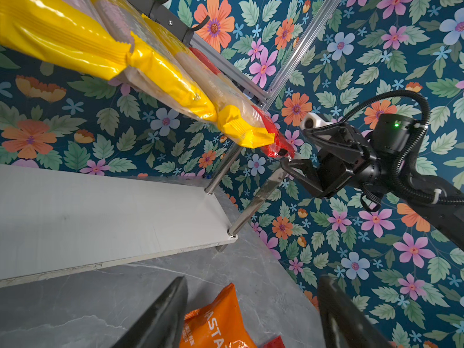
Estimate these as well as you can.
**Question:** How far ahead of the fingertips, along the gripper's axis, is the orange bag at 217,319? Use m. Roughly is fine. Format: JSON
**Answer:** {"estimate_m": 0.14}

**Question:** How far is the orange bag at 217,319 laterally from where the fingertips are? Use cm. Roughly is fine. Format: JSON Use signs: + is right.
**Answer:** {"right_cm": -7}

